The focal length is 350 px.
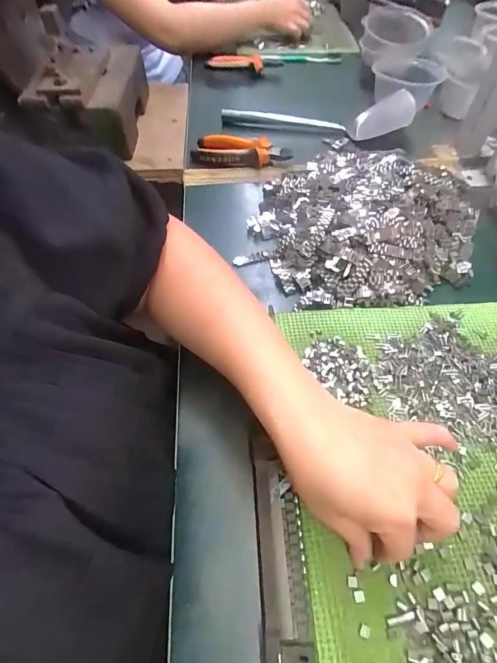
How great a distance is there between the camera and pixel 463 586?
0.790 ft

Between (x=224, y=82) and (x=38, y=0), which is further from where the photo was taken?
(x=224, y=82)

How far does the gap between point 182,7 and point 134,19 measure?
0.148 meters

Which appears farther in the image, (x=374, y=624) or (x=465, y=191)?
(x=465, y=191)

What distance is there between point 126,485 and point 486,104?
0.649 meters

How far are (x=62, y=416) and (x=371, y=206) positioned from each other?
38.3 cm

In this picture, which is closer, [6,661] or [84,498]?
[6,661]

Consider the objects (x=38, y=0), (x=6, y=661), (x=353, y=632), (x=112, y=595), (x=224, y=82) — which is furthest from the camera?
(x=224, y=82)

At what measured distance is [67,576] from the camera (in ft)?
0.505

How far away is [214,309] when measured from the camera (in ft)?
0.875

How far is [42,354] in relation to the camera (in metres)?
0.189

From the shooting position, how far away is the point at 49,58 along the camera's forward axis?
20.70 inches

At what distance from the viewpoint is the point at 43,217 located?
8.37 inches

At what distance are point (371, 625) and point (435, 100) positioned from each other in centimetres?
75.7

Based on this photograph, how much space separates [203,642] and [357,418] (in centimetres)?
17.9

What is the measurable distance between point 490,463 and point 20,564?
1.075ft

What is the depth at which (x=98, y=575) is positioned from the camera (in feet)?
0.532

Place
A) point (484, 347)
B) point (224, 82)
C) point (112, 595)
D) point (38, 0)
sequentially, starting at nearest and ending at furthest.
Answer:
point (112, 595) < point (484, 347) < point (38, 0) < point (224, 82)

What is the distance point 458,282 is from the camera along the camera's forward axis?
403 mm

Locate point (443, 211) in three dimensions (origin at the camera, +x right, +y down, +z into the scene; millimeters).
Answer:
(247, -152, 441)

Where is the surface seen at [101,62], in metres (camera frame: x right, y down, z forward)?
(-0.252, -0.462, 0.602)

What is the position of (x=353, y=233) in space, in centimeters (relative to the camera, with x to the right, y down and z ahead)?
(11.7, -10.9, 38.8)

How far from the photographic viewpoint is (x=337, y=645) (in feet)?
0.736
